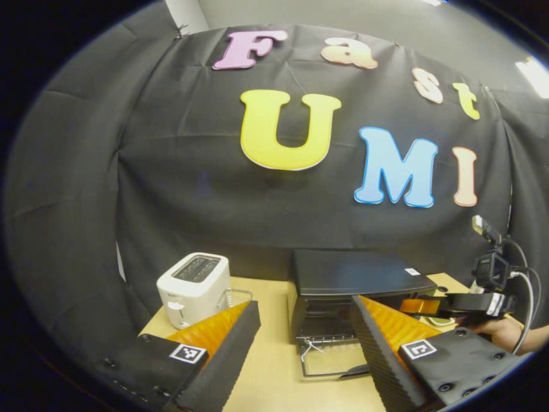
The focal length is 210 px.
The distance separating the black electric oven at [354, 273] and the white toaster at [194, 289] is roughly 36.4 centimeters.
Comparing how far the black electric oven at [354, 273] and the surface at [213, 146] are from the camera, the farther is the surface at [213, 146].
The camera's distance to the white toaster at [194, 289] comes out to 37.1 centimeters.
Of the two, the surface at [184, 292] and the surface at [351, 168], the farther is the surface at [351, 168].
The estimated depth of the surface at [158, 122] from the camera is 62.4 centimeters.
